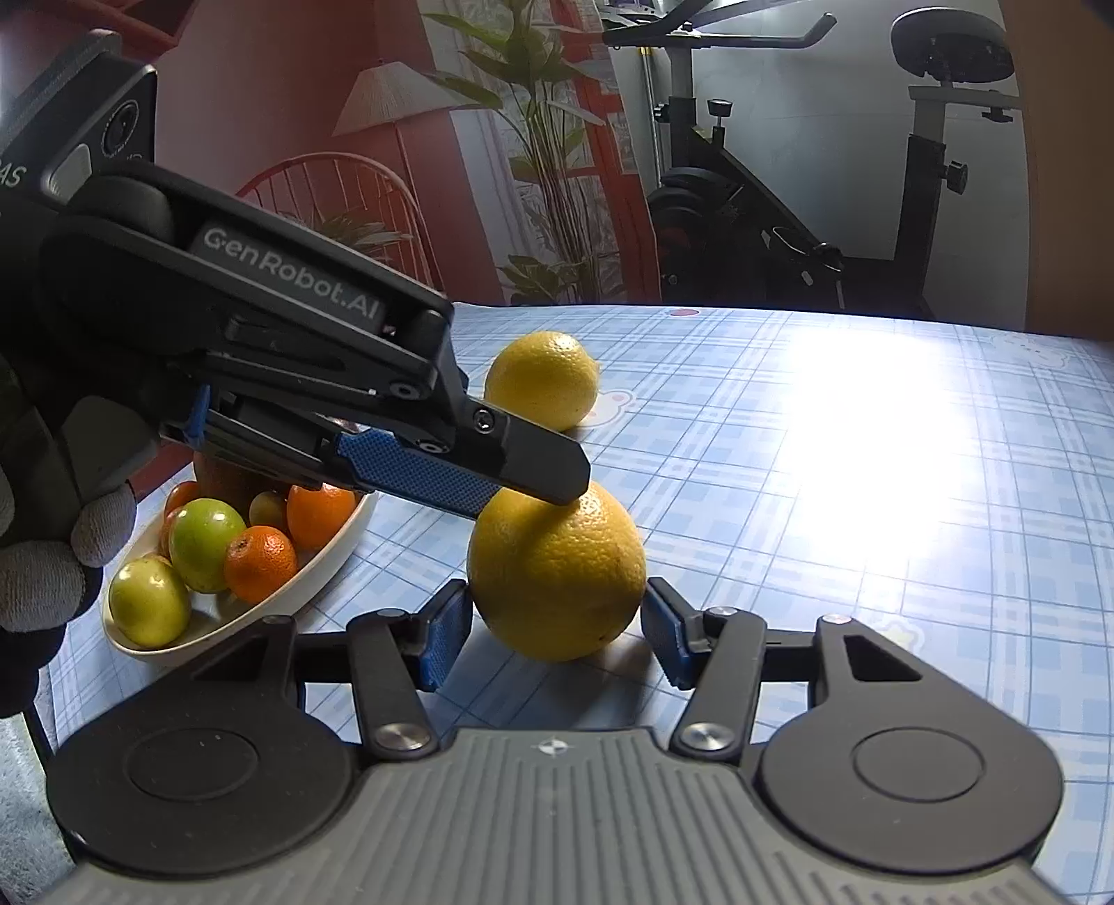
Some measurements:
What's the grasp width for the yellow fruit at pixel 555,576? Approx. 1.8 inches.
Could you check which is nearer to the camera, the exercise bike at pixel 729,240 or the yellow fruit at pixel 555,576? The yellow fruit.
